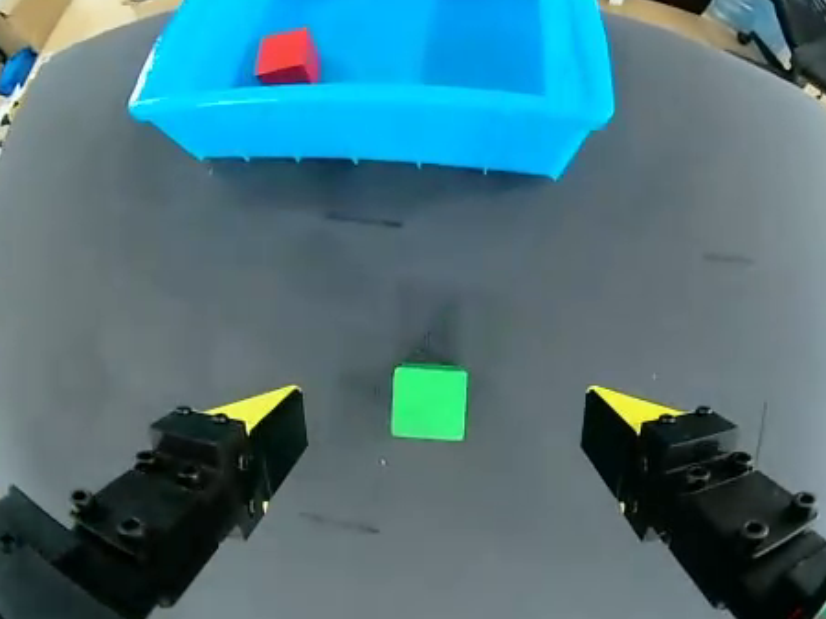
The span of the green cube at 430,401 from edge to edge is 1 inch.
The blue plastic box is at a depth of 6 inches.
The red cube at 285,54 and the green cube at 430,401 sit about 8 inches from each other.
